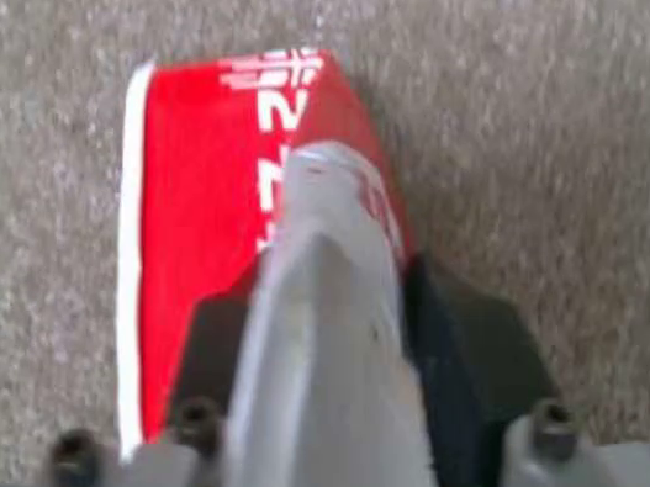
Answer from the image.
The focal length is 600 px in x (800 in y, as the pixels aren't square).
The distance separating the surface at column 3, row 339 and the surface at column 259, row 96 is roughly 8.9 centimetres.
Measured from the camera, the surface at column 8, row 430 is 16.0 centimetres away.
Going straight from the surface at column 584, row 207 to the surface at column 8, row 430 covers 15.8 centimetres.
